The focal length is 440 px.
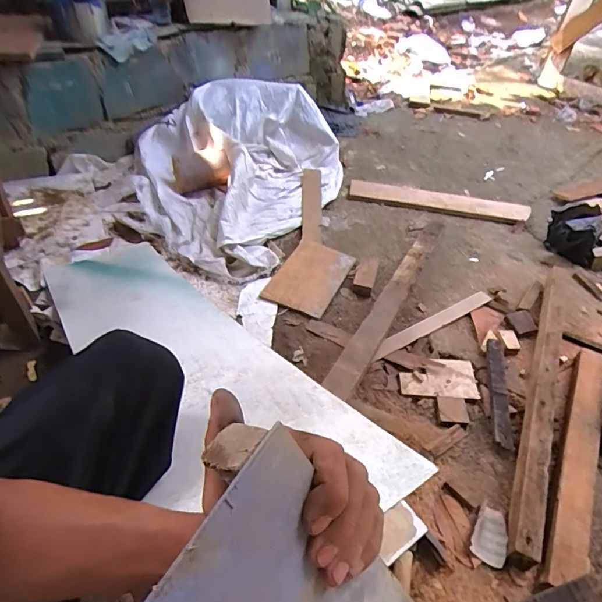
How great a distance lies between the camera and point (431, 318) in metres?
1.141

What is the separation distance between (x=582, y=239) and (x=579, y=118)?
146.4cm

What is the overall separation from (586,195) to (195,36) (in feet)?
5.057

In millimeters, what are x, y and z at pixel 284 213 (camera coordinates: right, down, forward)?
(-52, -280, 1404)

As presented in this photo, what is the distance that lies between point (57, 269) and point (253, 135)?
0.847 metres

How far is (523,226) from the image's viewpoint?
1.495 meters

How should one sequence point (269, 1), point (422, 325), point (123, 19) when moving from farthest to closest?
point (269, 1) → point (123, 19) → point (422, 325)

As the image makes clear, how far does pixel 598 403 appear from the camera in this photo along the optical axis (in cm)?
93.9

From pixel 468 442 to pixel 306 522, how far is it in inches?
31.27

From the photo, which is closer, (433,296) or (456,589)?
(456,589)

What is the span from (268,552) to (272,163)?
1.491 metres

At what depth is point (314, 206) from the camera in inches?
56.65

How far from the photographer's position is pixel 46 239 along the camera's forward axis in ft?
4.043

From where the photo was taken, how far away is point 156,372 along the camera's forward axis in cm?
47.3

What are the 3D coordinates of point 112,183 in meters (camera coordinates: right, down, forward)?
(-0.619, -0.384, 1.427)

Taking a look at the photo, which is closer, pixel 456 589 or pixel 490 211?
pixel 456 589

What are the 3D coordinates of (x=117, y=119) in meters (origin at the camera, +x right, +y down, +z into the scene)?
(-0.614, -0.609, 1.457)

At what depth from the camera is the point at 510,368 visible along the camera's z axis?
3.405 feet

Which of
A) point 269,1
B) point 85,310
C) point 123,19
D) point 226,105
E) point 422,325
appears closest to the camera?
point 85,310

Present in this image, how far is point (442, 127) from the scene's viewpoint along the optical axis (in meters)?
2.101

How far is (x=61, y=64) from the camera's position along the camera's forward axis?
1.243m

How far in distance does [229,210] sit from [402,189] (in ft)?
2.293

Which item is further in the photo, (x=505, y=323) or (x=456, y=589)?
(x=505, y=323)
